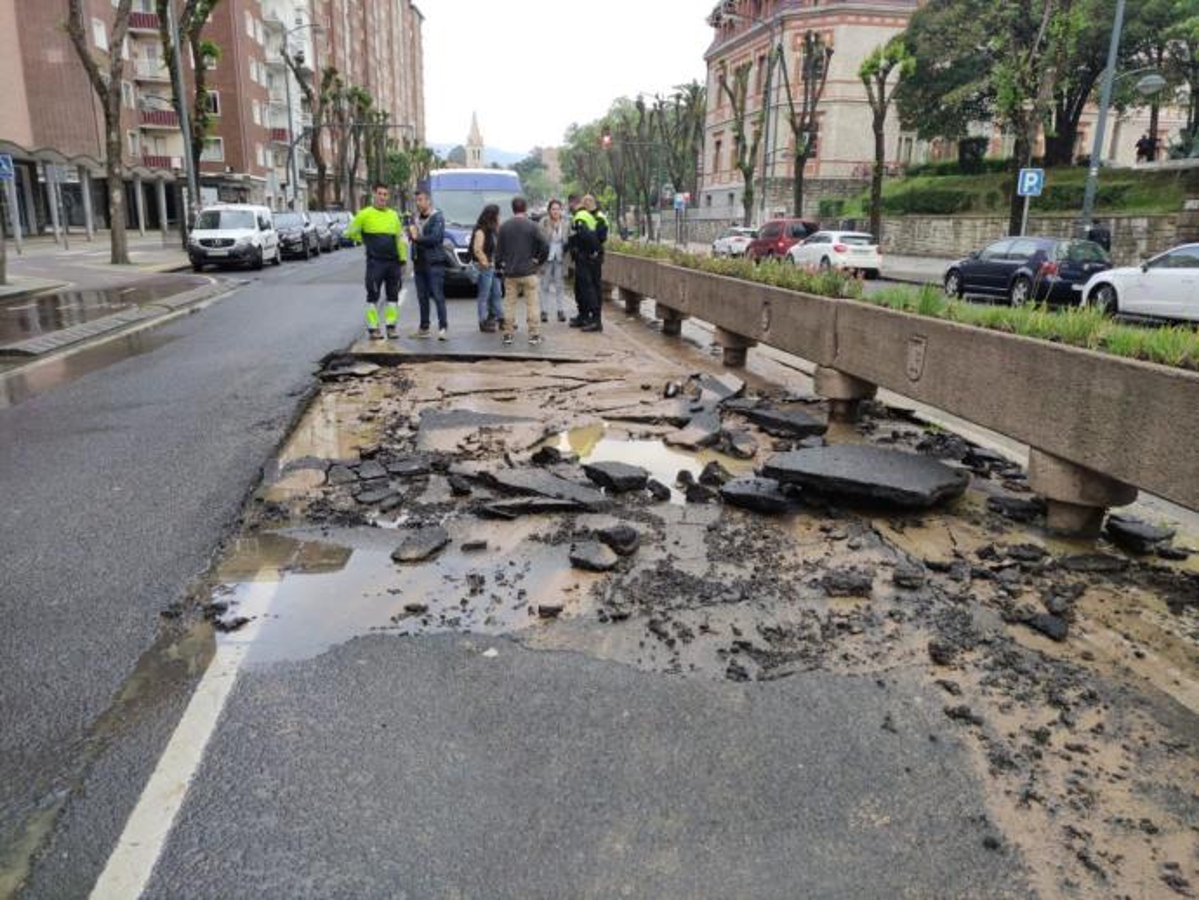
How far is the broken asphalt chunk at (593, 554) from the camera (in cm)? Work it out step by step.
Edges: (568, 553), (618, 560)
True span ≈ 25.3 cm
Apparent span = √((618 - 568)² + (560 - 553)²) = 50 px
Focal length ≈ 960 px
Depth = focal length × true span / apparent span = 960 × 25.3 / 50 = 485.8 cm
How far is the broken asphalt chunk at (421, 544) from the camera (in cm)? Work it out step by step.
Edges: (391, 558), (448, 532)
True span ≈ 32.8 cm
Apparent span = √((448 - 391)² + (558 - 532)²) = 63 px
Depth = focal length × true span / apparent span = 960 × 32.8 / 63 = 499.8 cm
